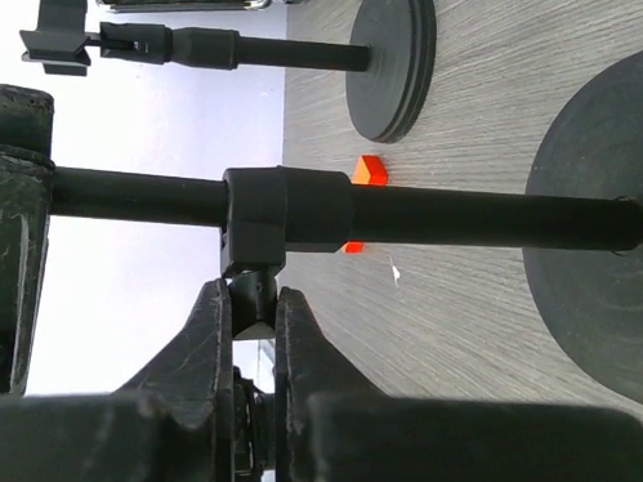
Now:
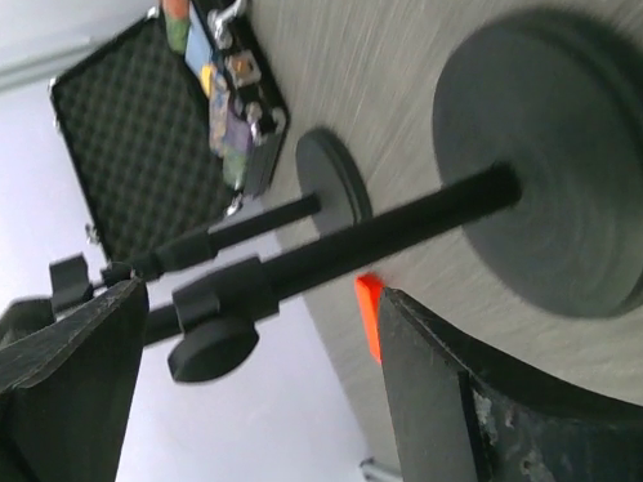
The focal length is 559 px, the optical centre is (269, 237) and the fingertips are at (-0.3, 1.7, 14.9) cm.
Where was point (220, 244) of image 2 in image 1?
[244, 58]
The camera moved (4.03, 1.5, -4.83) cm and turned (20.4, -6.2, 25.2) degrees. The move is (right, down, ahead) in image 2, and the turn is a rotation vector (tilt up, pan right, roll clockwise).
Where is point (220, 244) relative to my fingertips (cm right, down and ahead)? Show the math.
In image 1: (244, 58)
Lens distortion: small
With the camera's turn undone = (244, 58) rotated by (-20.4, 6.2, -25.2) degrees = (275, 270)
Disparity in x = 275 - 220 = 55 px
Pixels from centre = 275 - 269 = 6 px
Depth = (focal length × move right - pixels from centre × move ahead) / disparity = (559 × 4.03 - 6 × (-4.83)) / 55 = (2252.77 - (-28.98)) / 55 = 2281.75 / 55 = 41.5 cm
Right of the camera = (x - centre x) × depth / focal length = (220 - 269) × 41.5 / 559 = -3.6 cm
Down from the camera = (y - centre y) × depth / focal length = (244 - 237) × 41.5 / 559 = 0.5 cm
From the fingertips = (right, down, depth) - fingertips = (-3.6, 0.5, 41.5) - (-0.3, 1.7, 14.9) = (-3.3, -1.2, 26.6) cm
Would the fingertips close on that exact spot? no
